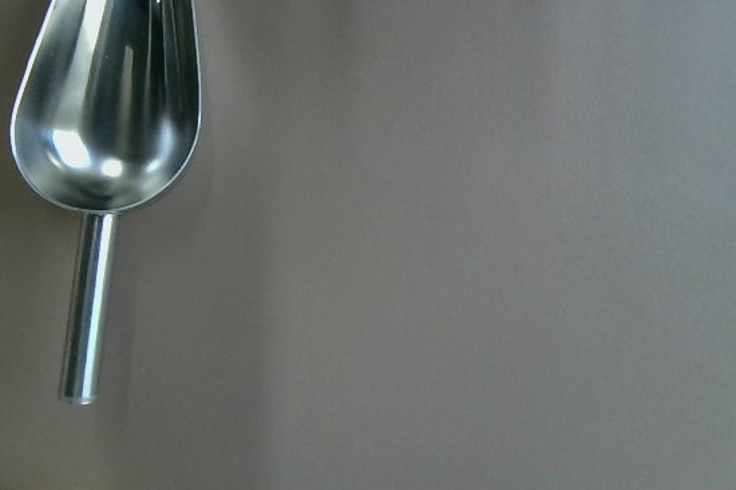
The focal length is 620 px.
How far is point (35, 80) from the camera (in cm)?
32.5
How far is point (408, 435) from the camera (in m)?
0.358
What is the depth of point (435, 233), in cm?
35.6
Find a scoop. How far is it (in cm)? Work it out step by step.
Location: (103, 122)
Endpoints: (10, 145), (158, 195)
Size in the image = √((158 - 10)² + (195 - 145)²) = 156 px
Physical size ≈ 7.7 cm
Distance = focal length × physical size / size in the image = 620 × 7.7 / 156 = 30.6 cm
